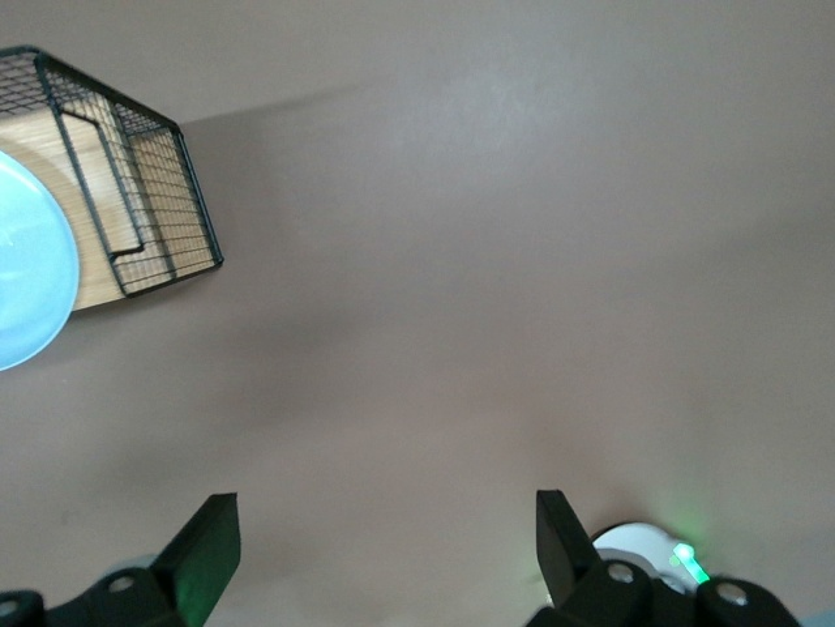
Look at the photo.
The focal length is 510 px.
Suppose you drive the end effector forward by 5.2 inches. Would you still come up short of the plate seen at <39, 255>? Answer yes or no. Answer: Yes
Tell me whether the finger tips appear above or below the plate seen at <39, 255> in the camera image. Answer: The finger tips appear below the plate seen at <39, 255> in the camera image.
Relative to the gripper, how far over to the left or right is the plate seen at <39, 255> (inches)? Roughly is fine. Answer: Maybe 11 inches to the left.
